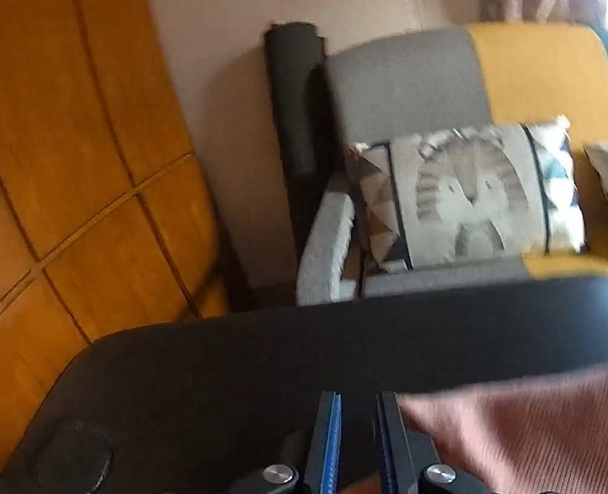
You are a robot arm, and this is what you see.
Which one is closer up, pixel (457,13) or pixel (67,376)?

Pixel (67,376)

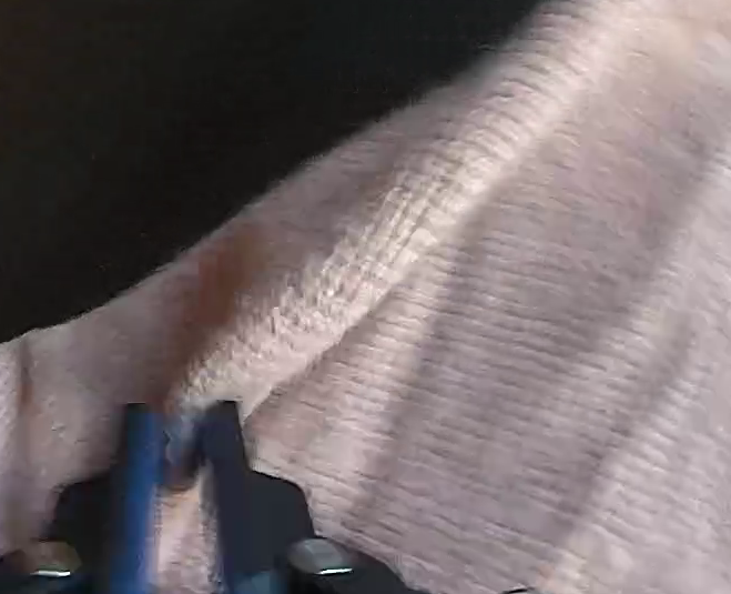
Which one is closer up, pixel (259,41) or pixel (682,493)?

Pixel (682,493)

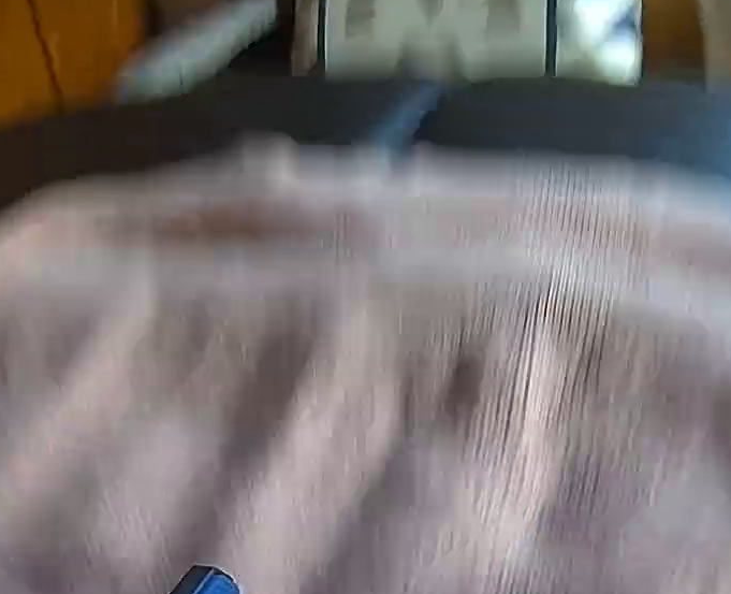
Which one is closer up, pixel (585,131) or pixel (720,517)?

Pixel (720,517)

